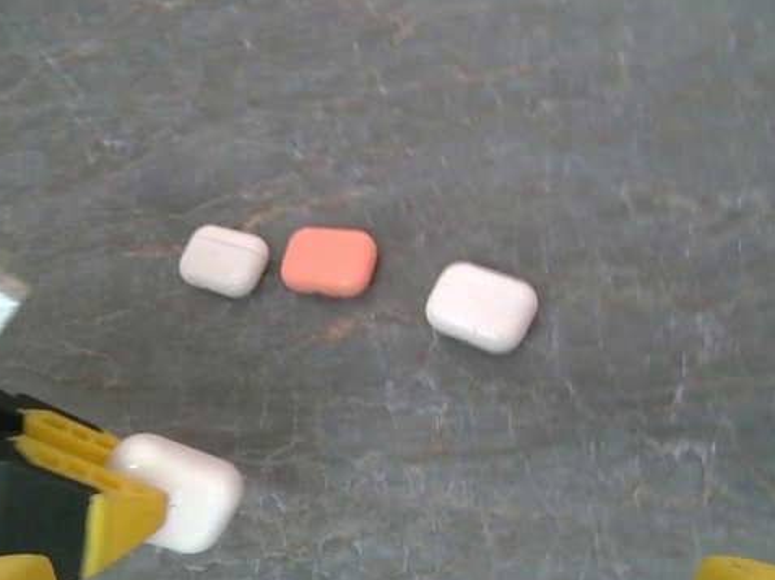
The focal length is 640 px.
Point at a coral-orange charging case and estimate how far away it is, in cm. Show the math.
Position in the image: (329, 262)
Edge pixels: (284, 255), (376, 267)
Size in the image = sqrt((376 - 284)^2 + (267 - 255)^2) = 93 px
Real size ≈ 6.1 cm
Distance from the camera = focal length * real size / size in the image = 640 * 6.1 / 93 = 42.0 cm
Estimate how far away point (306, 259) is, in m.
0.401
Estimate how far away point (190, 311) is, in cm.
43.2
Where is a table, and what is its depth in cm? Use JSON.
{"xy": [575, 497], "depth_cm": 32.1}
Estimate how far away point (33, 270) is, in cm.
48.6
